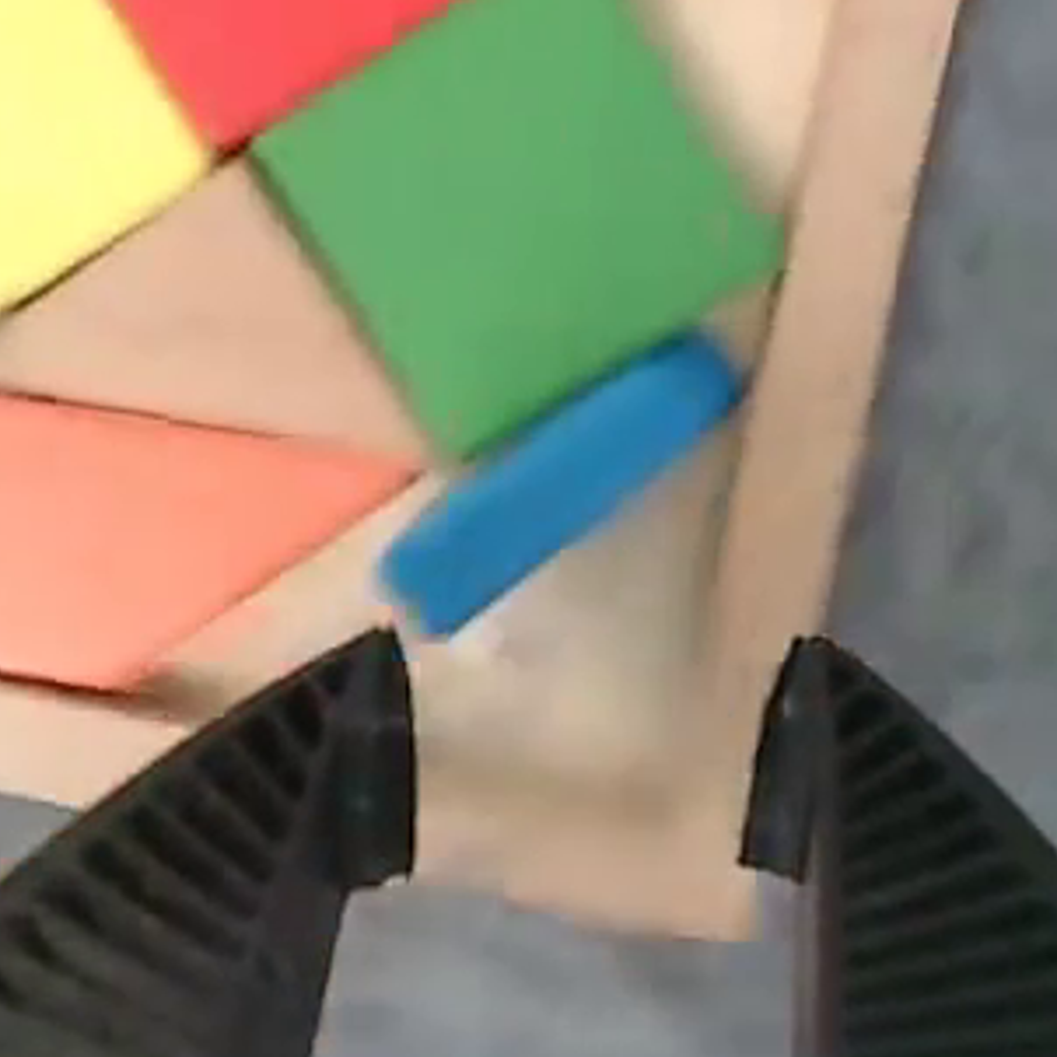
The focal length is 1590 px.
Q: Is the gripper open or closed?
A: The gripper is open.
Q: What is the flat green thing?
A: A green square piece
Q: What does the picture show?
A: Two black gripper fingers are over the corner of a wooden tray holding colourful flat shapes and a blue piece, on a grey surface.
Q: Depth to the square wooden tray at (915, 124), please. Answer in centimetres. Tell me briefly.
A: 15.3 centimetres, roughly.
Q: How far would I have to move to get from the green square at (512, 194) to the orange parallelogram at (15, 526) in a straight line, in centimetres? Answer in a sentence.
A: The distance is about 6.0 centimetres.
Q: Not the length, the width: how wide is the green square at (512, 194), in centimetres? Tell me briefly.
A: Around 4.0 centimetres across.
